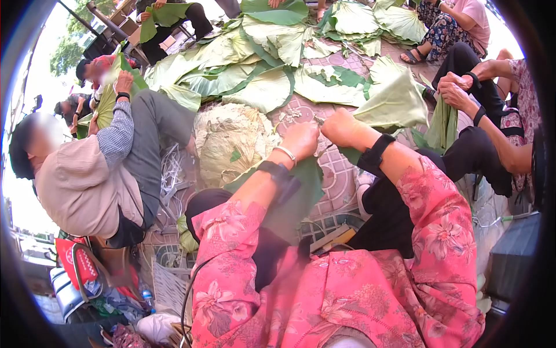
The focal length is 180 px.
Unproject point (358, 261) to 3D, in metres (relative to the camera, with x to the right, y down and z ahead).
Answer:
(0.146, 0.161, 0.250)

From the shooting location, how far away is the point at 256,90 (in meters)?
0.835

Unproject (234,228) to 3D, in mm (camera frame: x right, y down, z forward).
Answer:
(-63, 98, 269)

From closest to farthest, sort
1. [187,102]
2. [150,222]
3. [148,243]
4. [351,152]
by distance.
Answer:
1. [351,152]
2. [150,222]
3. [187,102]
4. [148,243]

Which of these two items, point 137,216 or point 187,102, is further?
point 187,102

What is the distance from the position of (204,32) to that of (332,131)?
1.529 meters

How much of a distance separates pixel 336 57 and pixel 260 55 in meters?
0.416

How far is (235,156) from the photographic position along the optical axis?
747 mm

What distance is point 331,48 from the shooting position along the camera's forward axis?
0.824m

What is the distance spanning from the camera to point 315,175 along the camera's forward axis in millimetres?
472

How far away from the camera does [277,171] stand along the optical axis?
1.055 ft

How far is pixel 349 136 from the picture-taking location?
0.302 metres

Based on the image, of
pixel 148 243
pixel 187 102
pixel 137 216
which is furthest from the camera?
pixel 148 243

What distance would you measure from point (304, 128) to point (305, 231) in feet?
1.502

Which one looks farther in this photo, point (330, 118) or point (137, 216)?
point (137, 216)

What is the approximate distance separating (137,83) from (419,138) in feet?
4.112

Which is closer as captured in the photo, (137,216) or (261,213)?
(261,213)

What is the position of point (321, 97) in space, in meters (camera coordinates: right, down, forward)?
(0.222, -0.322, 0.765)

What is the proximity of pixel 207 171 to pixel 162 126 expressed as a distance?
297 millimetres

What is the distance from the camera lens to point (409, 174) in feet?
0.723

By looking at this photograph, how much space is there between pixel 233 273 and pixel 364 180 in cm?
56.6

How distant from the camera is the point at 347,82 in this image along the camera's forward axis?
2.531 ft

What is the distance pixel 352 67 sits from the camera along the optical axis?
2.555 feet
